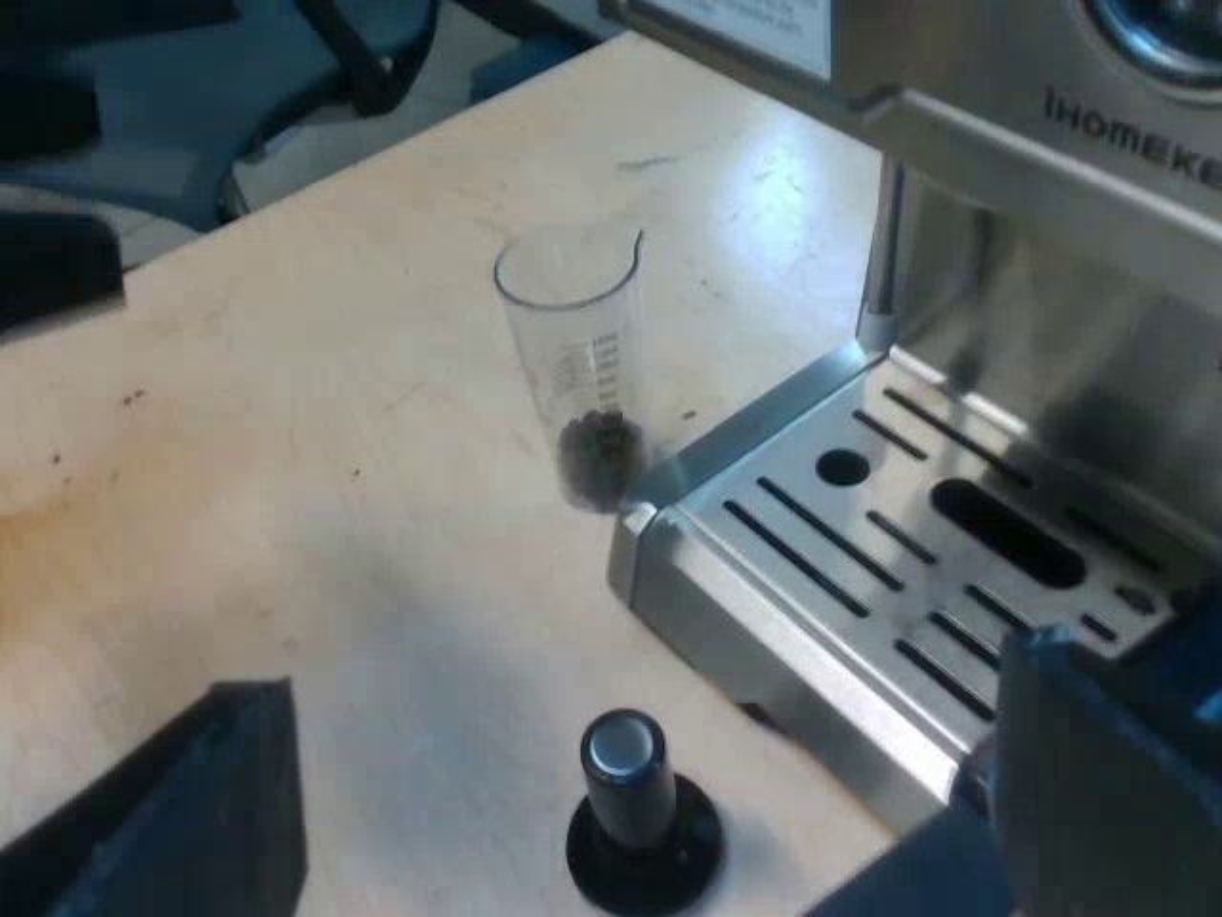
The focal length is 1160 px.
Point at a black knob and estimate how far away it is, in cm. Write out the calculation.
Position in the image: (646, 830)
Endpoints: (577, 811), (715, 811)
Span in pixels = 715 - 577 = 138 px
Physical span ≈ 4.4 cm
Depth = focal length · physical span / span in pixels = 1160 · 4.4 / 138 = 37.0 cm
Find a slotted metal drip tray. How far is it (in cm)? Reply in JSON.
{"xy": [898, 524], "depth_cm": 38.9}
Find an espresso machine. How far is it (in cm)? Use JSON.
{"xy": [986, 472], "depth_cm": 39.9}
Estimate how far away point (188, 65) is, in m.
1.42
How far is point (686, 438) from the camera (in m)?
0.50
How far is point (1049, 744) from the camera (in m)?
0.10
